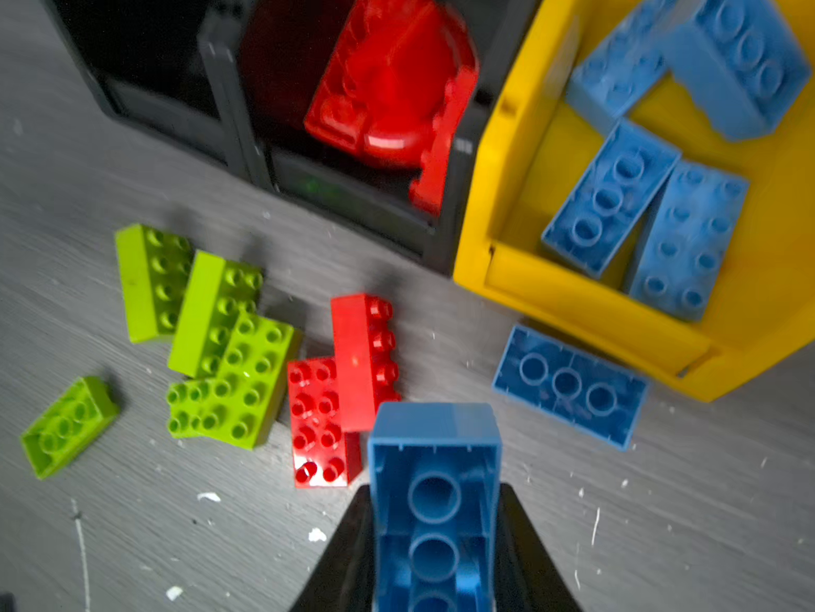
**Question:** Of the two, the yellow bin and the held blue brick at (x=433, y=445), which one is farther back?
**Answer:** The yellow bin.

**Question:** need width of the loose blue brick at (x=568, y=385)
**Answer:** Approximately 3.2 cm.

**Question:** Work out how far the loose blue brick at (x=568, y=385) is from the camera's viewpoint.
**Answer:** Approximately 16.9 cm.

